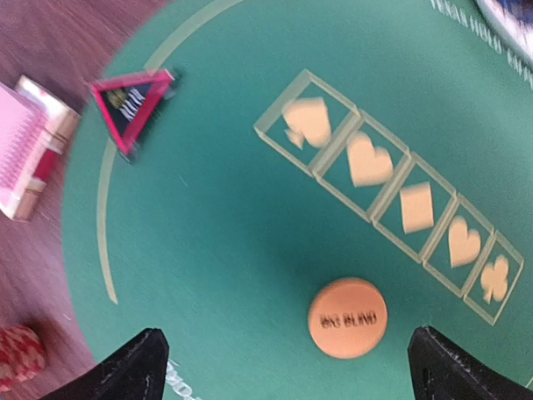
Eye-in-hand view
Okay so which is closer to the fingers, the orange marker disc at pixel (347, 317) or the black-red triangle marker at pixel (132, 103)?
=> The orange marker disc is the nearer one.
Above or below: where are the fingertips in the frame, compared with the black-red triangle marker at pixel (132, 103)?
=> The fingertips appear below the black-red triangle marker at pixel (132, 103) in the frame.
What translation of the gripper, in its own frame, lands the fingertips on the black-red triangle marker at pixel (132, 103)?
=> Move the gripper 10.1 cm left, 7.1 cm up and 11.7 cm forward.
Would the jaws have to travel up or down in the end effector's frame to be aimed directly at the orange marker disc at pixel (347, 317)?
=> For pointing at the orange marker disc at pixel (347, 317), the required vertical shift in the end effector's frame is down.
